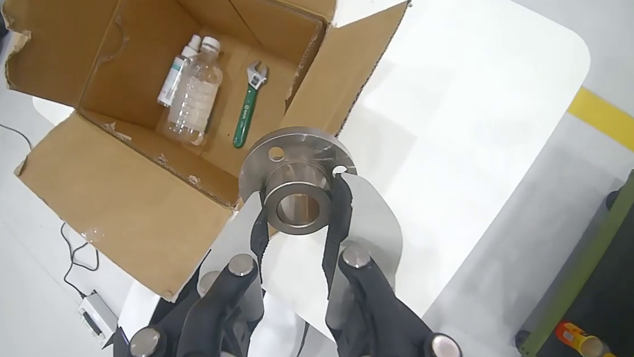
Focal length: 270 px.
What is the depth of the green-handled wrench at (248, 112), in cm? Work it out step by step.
True size ≈ 15.4 cm
Edges: (242, 146), (259, 61)
Size in pixels = √((259 - 242)² + (146 - 61)²) = 87 px
Depth = focal length × true size / size in pixels = 270 × 15.4 / 87 = 47.8 cm
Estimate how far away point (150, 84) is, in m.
0.465
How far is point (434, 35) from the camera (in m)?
0.401
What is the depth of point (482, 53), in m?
0.385
